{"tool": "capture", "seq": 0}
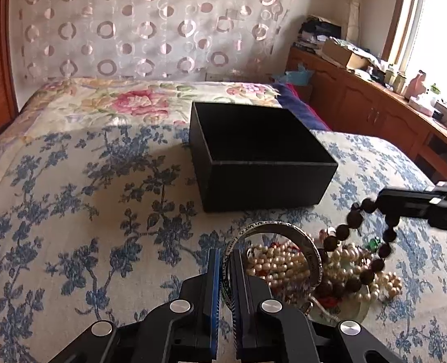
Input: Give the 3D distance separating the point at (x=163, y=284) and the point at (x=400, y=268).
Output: 9.3 in
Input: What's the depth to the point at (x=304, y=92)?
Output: 73.6 in
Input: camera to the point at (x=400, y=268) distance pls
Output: 8.2 in
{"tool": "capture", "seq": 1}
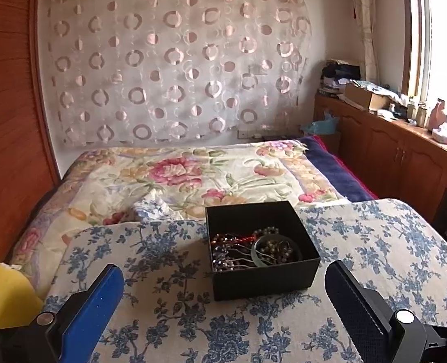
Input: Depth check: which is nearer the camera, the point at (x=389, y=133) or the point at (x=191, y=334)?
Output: the point at (x=191, y=334)
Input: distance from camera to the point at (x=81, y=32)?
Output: 62.1 in
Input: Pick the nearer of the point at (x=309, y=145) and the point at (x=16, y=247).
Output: the point at (x=16, y=247)
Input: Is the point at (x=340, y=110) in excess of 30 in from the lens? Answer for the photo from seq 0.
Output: yes
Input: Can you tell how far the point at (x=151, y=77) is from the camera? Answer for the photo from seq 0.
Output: 76.3 in
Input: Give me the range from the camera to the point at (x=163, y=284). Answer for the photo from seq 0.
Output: 6.7 in
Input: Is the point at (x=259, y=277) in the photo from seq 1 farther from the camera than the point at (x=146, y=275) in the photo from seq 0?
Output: yes
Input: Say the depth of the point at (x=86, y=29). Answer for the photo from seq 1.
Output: 61.9 in
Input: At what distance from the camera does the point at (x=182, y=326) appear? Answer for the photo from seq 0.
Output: 2.8 in
